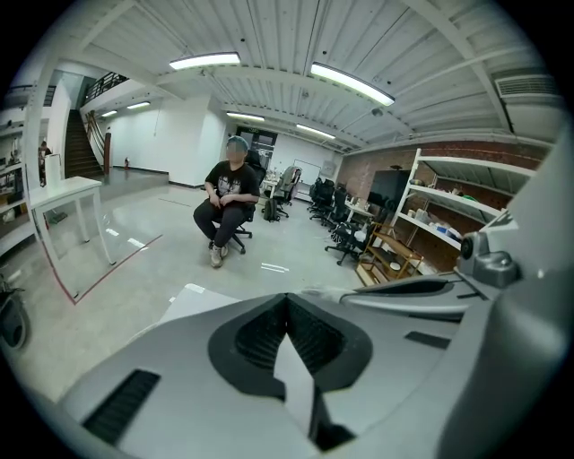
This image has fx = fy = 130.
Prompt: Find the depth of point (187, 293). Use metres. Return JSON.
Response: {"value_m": 0.483}

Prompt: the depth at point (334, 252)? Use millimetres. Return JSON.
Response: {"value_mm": 2219}

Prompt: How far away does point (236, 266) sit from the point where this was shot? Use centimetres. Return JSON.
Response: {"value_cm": 131.2}

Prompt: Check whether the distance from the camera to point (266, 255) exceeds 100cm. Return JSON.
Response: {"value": true}

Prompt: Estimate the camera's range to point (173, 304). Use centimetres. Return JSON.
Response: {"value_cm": 41.3}

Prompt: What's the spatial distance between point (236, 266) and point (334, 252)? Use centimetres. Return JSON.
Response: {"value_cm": 160.6}

